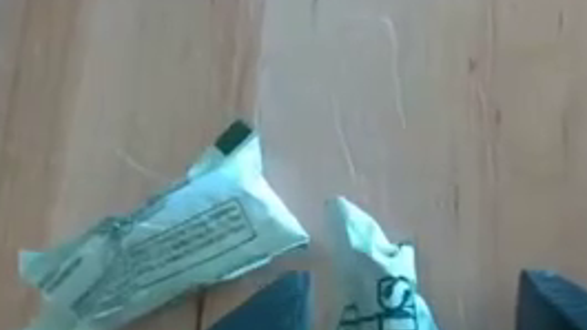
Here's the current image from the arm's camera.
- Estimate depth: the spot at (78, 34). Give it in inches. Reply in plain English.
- Measured from the camera, the spot at (78, 34) is 6 in away.
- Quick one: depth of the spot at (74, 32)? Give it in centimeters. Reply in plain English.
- Seen from the camera, the spot at (74, 32) lies at a depth of 15 cm.
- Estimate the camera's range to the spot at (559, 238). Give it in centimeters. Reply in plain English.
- Relative to the camera, the spot at (559, 238) sits at a depth of 10 cm.
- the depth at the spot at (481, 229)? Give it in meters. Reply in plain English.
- The spot at (481, 229) lies at roughly 0.10 m from the camera.
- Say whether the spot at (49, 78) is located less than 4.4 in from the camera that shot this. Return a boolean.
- False
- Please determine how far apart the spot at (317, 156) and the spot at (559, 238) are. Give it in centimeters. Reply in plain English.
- Straight-line distance, the spot at (317, 156) to the spot at (559, 238): 4 cm.
